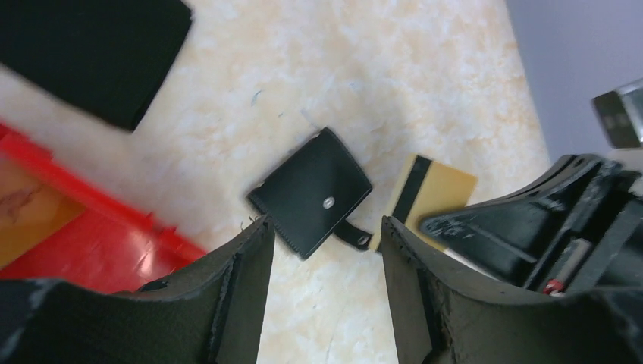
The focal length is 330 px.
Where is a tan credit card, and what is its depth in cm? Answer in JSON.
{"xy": [434, 187], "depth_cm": 24.9}
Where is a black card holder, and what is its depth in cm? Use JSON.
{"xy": [318, 186], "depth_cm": 30.3}
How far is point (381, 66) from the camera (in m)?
0.372
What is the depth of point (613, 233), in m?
0.186
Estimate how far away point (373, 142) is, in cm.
35.8
